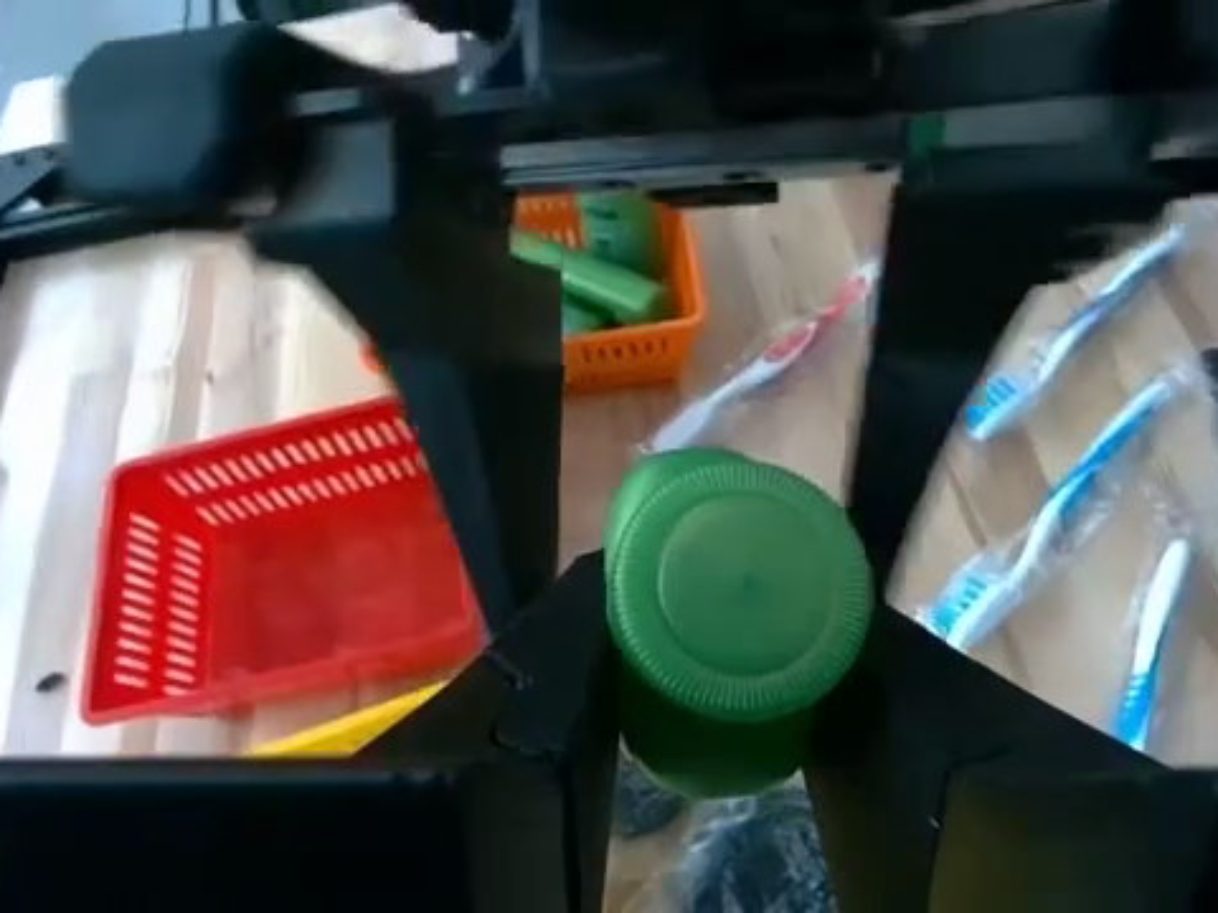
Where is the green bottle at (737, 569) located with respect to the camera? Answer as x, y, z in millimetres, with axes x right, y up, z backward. 10, -9, -75
